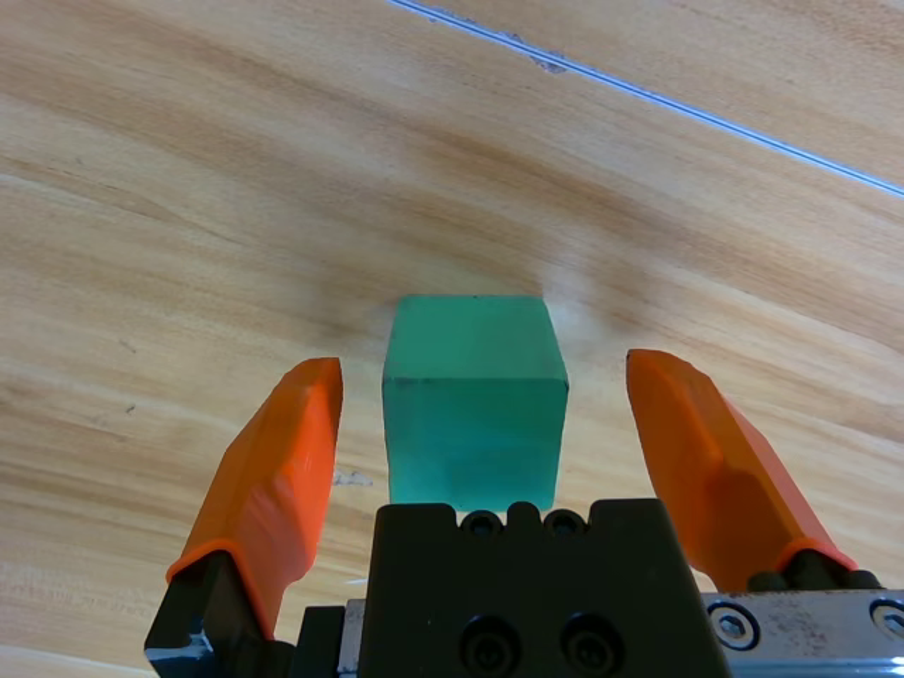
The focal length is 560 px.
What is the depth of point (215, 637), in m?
0.076
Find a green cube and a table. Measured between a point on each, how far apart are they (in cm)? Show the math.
Green cube: pixel (476, 410), depth: about 11.9 cm
Table: pixel (213, 170), depth: about 13.6 cm
Difference in the image plane: about 8.5 cm
Depth difference = 13.6 - 11.9 = 1.7 cm
Straight-line distance = sqrt(difference in the image plane^2 + depth difference^2) = sqrt(8.5^2 + 1.7^2) = 8.7 cm
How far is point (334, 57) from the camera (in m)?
0.123
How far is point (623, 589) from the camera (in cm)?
6.8
